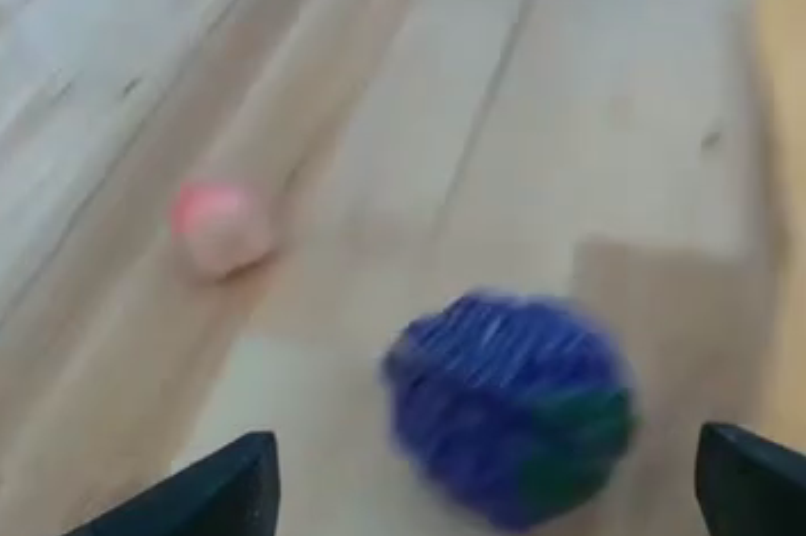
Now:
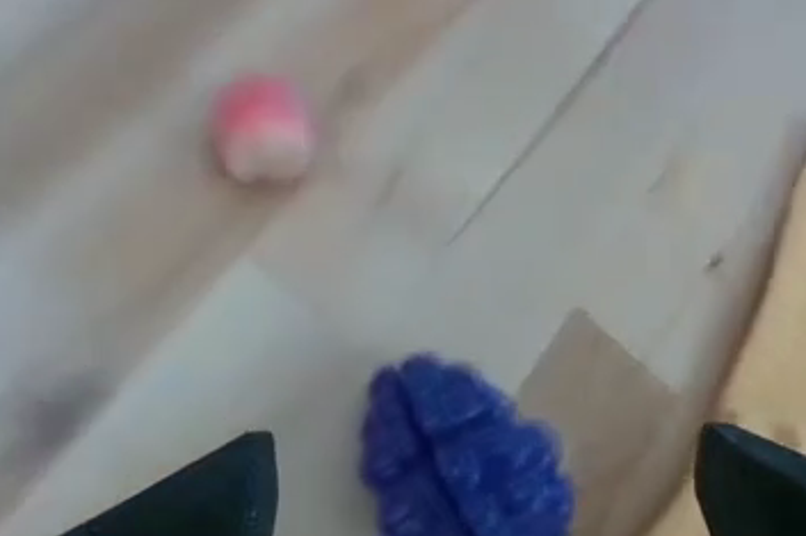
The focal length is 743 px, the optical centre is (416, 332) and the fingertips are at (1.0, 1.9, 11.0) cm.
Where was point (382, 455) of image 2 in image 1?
[421, 422]
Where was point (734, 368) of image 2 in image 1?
[781, 201]
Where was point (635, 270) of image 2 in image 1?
[627, 180]
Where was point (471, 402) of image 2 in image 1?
[486, 320]
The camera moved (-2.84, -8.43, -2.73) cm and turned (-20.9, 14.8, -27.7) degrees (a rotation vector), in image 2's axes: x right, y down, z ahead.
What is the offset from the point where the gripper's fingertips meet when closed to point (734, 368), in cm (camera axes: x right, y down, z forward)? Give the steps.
Match in image 1: (781, 201)
Lens distortion: small
With the camera's turn undone = (781, 201) rotated by (20.9, -14.8, 27.7) degrees = (674, 79)
Shift in y = 79 − 368 = -289 px
Pixels from centre = 79 − 332 = -253 px
Depth = (focal length × move down − pixels from centre × move ahead) ÷ shift = (743 × (-8.43) − (-253) × (-2.73)) ÷ (-289) = (-6263.49 − 690.69) ÷ (-289) = -6954.18 ÷ (-289) = 24.1 cm
Right of the camera = (x − centre x) × depth ÷ focal length = (734 − 416) × 24.1 ÷ 743 = 10.3 cm
Down from the camera = (y − centre y) × depth ÷ focal length = (368 − 332) × 24.1 ÷ 743 = 1.2 cm
Offset = (right, down, depth) − fingertips = (10.3, 1.2, 24.1) − (1.0, 1.9, 11.0) = (9.3, -0.7, 13.1) cm
Between the fingers? no
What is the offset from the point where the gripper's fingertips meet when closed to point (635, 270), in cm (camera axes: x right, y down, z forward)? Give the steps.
Match in image 1: (627, 180)
Lens distortion: small
With the camera's turn undone = (627, 180) rotated by (20.9, -14.8, 27.7) degrees = (566, -26)
Shift in y = -26 − 270 = -296 px
Pixels from centre = -26 − 332 = -358 px
Depth = (focal length × move down − pixels from centre × move ahead) ÷ shift = (743 × (-8.43) − (-358) × (-2.73)) ÷ (-296) = (-6263.49 − 977.34) ÷ (-296) = -7240.83 ÷ (-296) = 24.5 cm
Right of the camera = (x − centre x) × depth ÷ focal length = (635 − 416) × 24.5 ÷ 743 = 7.2 cm
Down from the camera = (y − centre y) × depth ÷ focal length = (270 − 332) × 24.5 ÷ 743 = -2.0 cm
Offset = (right, down, depth) − fingertips = (7.2, -2.0, 24.5) − (1.0, 1.9, 11.0) = (6.2, -3.9, 13.5) cm
Between the fingers? no
